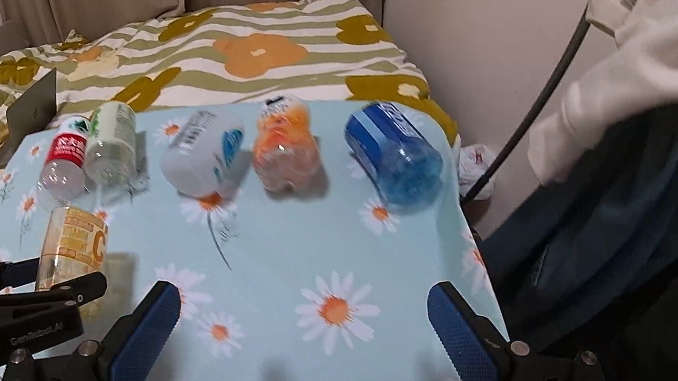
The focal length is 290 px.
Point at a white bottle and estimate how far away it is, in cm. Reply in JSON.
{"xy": [197, 162], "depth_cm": 24.1}
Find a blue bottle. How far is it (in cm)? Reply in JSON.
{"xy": [395, 155], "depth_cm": 24.2}
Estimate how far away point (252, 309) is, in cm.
21.7
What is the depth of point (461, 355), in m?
0.078
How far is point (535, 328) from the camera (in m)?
0.192
